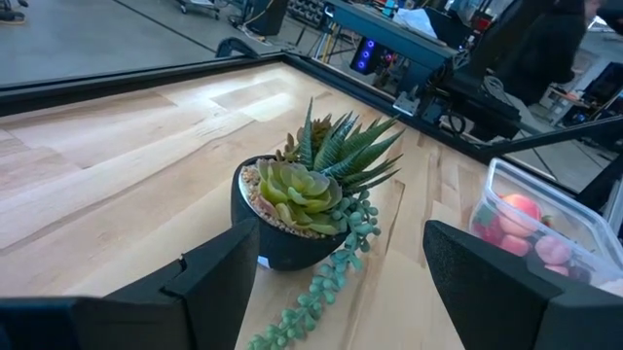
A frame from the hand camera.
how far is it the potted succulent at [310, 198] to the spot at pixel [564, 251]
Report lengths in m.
0.306 meters
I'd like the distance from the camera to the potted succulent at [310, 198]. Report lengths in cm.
21.6 centimeters
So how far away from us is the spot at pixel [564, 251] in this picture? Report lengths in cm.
33.7 centimeters
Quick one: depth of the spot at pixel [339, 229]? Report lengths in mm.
225 millimeters
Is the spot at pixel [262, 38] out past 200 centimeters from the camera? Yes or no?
Yes
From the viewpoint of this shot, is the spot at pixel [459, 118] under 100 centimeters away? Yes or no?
Yes
